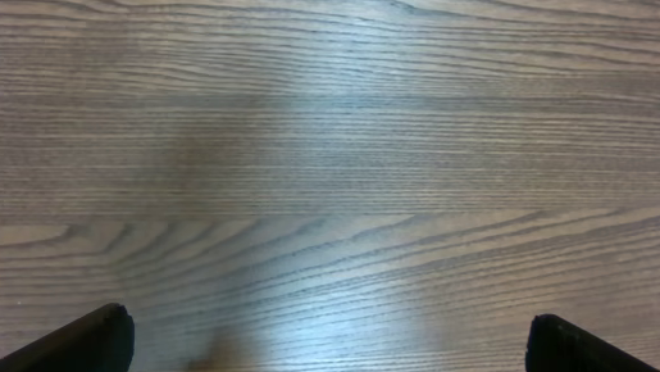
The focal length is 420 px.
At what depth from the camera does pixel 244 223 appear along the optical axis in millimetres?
312

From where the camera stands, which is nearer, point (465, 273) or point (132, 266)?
point (132, 266)

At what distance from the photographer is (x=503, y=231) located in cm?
33.7

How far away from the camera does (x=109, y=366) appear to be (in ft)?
0.29

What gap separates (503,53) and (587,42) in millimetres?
69

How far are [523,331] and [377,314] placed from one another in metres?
0.13

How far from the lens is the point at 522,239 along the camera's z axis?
341 millimetres

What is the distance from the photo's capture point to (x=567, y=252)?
13.69 inches

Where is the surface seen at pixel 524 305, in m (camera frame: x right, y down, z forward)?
(0.166, 0.102, 0.354)

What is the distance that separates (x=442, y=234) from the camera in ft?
1.09

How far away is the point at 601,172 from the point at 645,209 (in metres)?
0.06

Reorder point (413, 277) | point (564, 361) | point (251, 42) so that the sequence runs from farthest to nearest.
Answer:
point (413, 277), point (251, 42), point (564, 361)

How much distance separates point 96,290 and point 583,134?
1.295 ft

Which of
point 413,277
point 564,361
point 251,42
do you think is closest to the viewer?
point 564,361

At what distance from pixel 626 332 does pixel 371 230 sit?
25.9cm

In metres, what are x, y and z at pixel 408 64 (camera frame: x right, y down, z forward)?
(0.057, -0.088, 0.301)

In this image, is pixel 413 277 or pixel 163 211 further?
pixel 413 277

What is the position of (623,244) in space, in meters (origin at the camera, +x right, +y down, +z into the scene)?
(0.252, 0.050, 0.352)

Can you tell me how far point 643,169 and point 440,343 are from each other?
0.22 m

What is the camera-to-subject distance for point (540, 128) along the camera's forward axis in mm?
323

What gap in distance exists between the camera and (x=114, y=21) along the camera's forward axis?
27.4 cm

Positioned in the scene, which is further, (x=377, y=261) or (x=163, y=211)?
(x=377, y=261)

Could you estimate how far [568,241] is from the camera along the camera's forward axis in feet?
1.13
